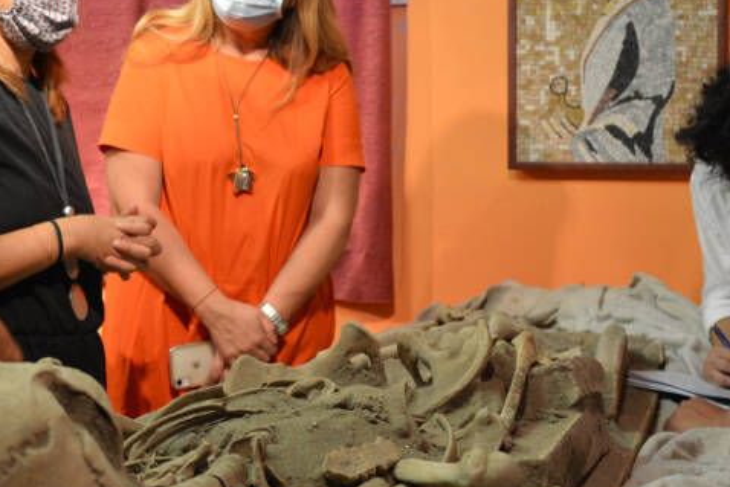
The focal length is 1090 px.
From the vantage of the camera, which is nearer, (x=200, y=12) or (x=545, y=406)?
(x=545, y=406)

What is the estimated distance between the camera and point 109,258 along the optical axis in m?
2.22

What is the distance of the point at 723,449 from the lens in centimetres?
178

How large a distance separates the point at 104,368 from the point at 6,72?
0.68m

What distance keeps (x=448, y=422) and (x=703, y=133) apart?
51.8 inches

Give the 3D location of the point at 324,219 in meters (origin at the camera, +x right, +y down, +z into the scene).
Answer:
(-0.10, -0.06, 2.78)

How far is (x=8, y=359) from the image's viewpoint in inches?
60.1

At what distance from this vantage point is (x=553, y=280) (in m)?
3.80

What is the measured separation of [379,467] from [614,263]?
8.25 ft

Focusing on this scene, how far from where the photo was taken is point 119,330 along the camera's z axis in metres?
2.79

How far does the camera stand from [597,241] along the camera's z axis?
375 cm

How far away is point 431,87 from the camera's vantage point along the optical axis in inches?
152

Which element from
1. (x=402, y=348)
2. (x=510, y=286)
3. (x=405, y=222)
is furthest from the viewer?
(x=405, y=222)

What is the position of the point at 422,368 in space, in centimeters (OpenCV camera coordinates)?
(10, 22, 198)

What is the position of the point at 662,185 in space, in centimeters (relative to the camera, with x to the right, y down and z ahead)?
(98, -19, 367)

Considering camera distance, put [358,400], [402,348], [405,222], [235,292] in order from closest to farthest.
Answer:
[358,400] < [402,348] < [235,292] < [405,222]

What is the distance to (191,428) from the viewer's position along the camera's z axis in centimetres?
150

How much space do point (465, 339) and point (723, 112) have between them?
998mm

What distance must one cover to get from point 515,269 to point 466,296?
20cm

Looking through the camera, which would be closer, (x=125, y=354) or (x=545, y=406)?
(x=545, y=406)

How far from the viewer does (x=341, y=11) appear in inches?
156

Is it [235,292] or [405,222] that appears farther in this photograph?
[405,222]

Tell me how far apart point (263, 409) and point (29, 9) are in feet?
3.77
